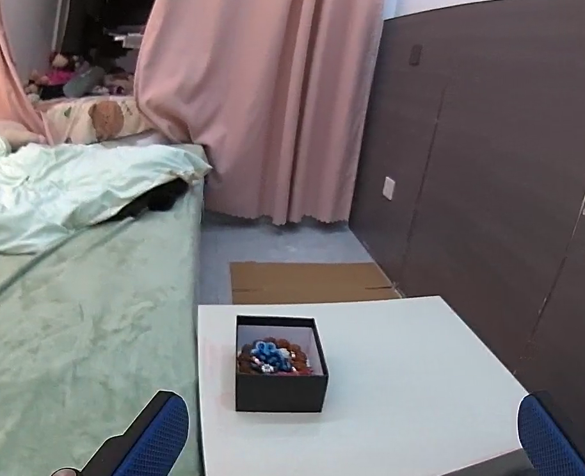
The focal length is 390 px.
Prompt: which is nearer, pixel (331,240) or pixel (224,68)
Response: pixel (224,68)

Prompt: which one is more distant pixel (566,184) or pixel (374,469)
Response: pixel (566,184)

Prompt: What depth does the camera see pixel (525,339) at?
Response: approx. 35.0 in

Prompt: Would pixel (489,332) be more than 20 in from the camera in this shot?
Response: yes

